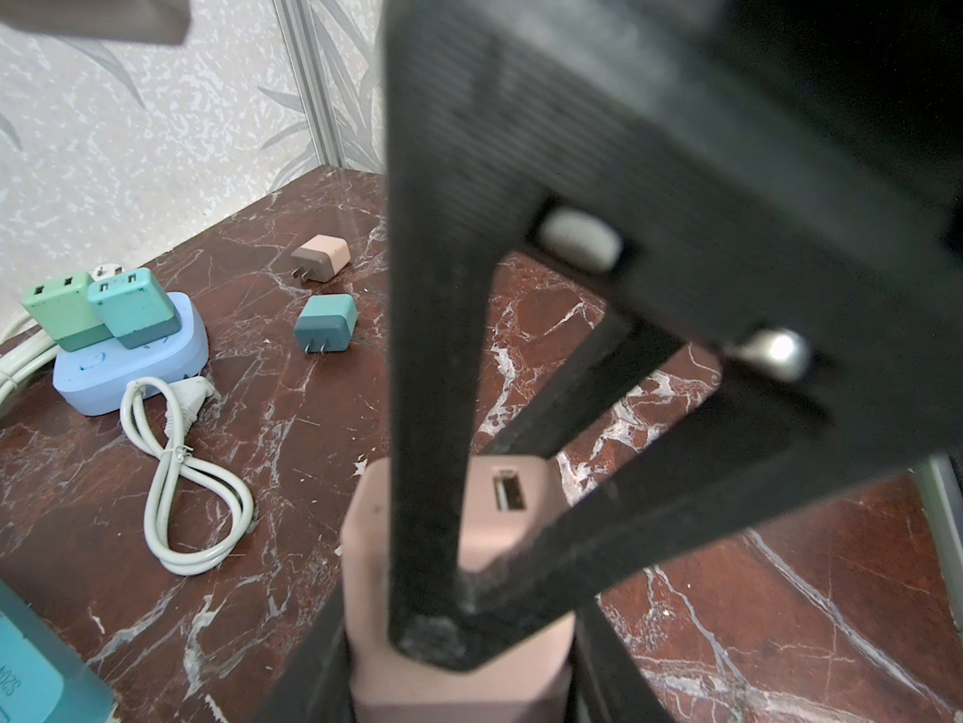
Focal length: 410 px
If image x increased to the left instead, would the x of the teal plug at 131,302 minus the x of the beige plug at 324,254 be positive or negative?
Positive
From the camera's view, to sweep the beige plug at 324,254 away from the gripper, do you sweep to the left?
Yes
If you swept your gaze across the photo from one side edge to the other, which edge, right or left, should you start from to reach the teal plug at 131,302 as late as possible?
Right
